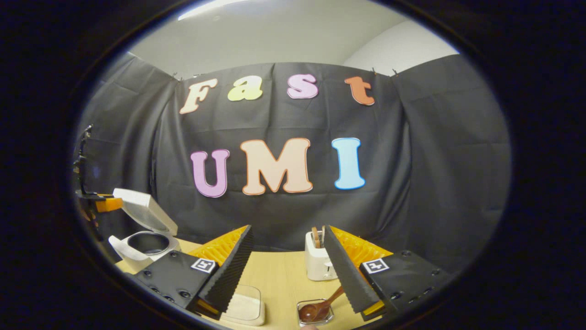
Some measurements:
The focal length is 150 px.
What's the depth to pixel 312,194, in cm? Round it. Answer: 78
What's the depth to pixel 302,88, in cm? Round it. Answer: 89
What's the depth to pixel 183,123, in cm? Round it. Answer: 77
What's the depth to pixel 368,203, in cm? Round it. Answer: 75
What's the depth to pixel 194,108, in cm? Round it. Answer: 77
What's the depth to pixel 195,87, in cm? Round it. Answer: 78
